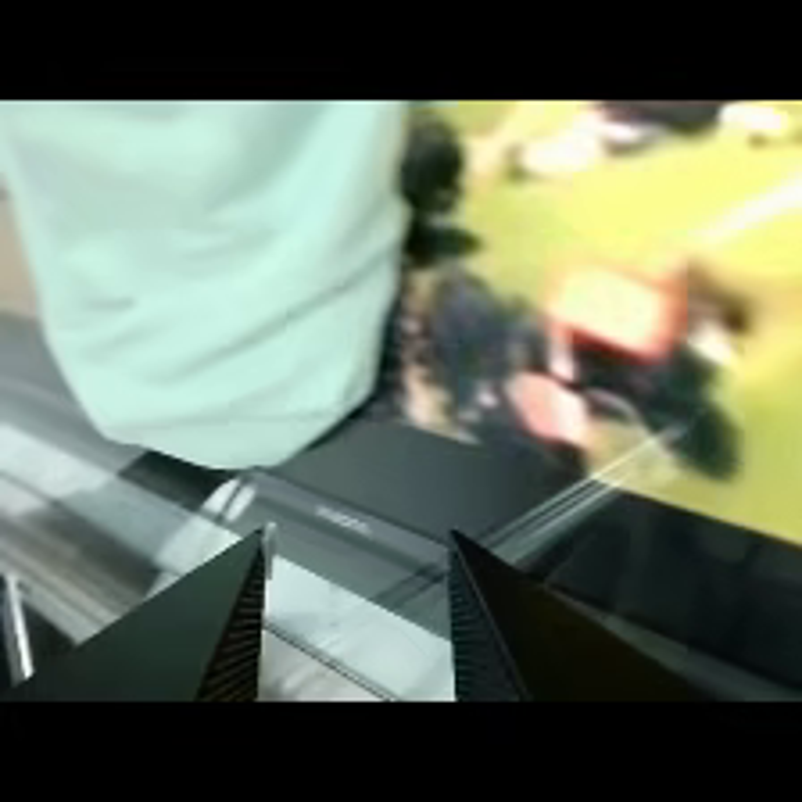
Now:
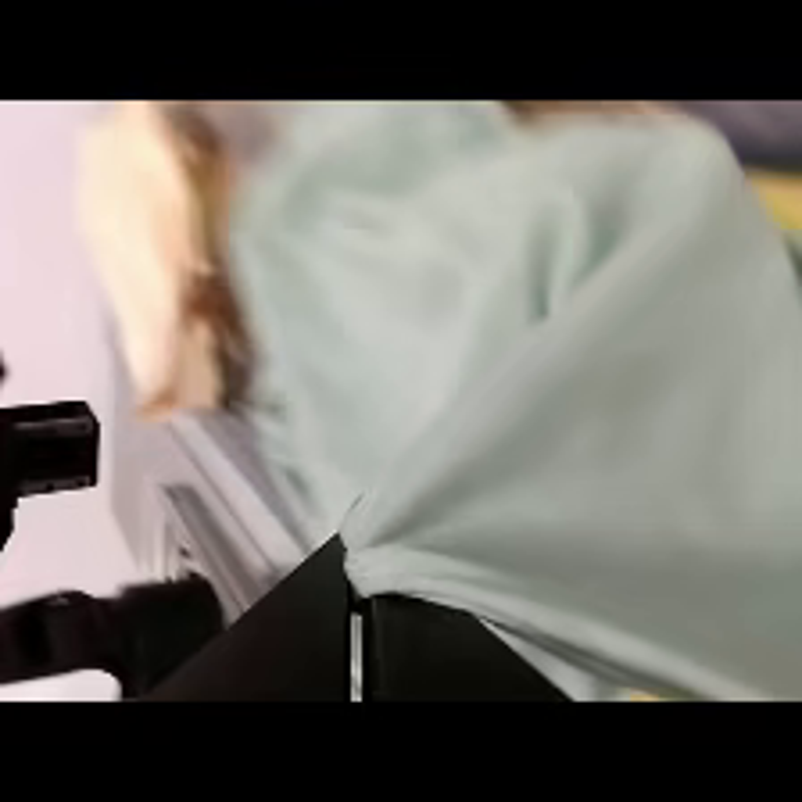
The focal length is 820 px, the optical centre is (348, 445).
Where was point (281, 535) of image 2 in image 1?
[42, 439]
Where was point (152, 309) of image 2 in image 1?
out of view
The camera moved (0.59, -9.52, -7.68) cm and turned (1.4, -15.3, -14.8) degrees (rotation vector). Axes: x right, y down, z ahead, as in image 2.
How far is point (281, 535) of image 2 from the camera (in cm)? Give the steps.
In image 1: (42, 439)
Lens distortion: small
Without the rotation = (42, 439) rotated by (-1.4, 15.3, 14.8) degrees = (280, 413)
Shift in y = 413 − 535 = -122 px
Pixels from centre = 413 − 445 = -32 px
Depth = (focal length × move down − pixels from centre × move ahead) / shift = (820 × (-9.52) − (-32) × (-7.68)) / (-122) = (-7806.4 − 245.76) / (-122) = -8052.16 / (-122) = 66.0 cm
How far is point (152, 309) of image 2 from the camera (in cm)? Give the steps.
In image 1: out of view, so can't triangulate
Depth ≈ 78.5 cm
